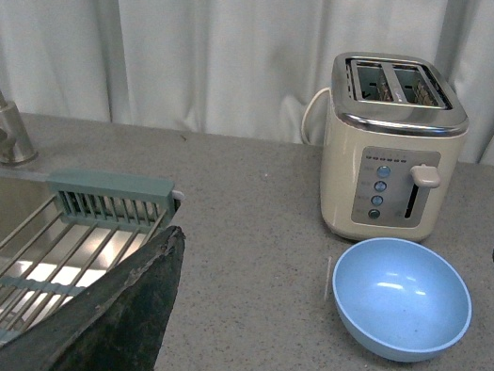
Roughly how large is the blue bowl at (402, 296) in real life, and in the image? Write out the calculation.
Actual size ≈ 13.5 cm
Opposite edges: (365, 241), (437, 355)
Size in the image = √((437 − 365)² + (355 − 241)²) = 135 px
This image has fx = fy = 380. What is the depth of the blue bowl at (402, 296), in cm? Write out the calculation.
Distance = focal length × actual size / size in the image = 380 × 13.5 / 135 = 38.0 cm
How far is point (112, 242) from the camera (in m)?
0.50
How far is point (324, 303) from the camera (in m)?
0.41
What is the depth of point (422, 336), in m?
0.38
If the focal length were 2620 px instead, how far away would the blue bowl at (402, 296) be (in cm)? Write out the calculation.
Distance = focal length × actual size / size in the image = 2620 × 13.5 / 135 = 262.0 cm
